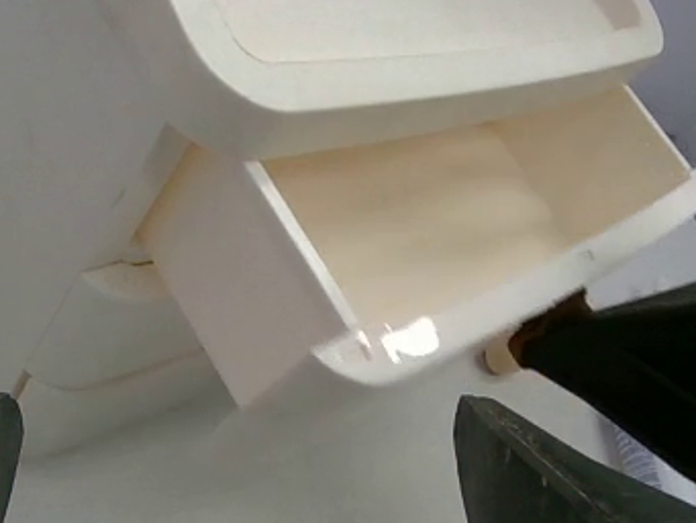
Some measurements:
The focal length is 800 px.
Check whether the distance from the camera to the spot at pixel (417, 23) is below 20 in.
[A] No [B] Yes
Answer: B
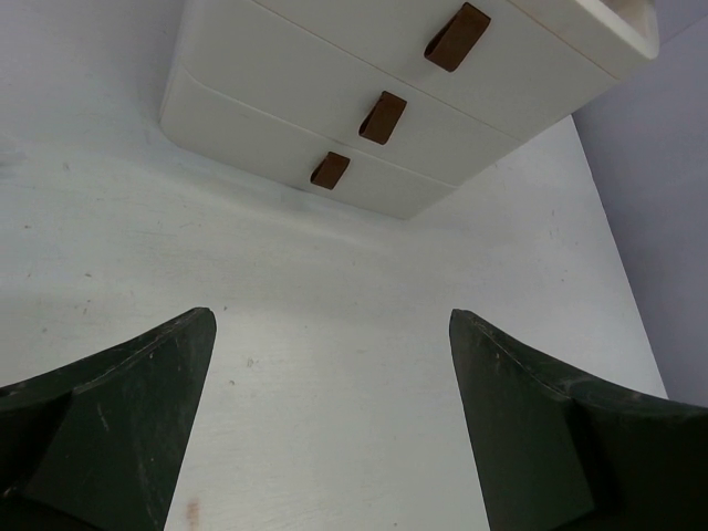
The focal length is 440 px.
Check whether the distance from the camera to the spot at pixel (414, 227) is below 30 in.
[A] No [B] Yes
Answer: B
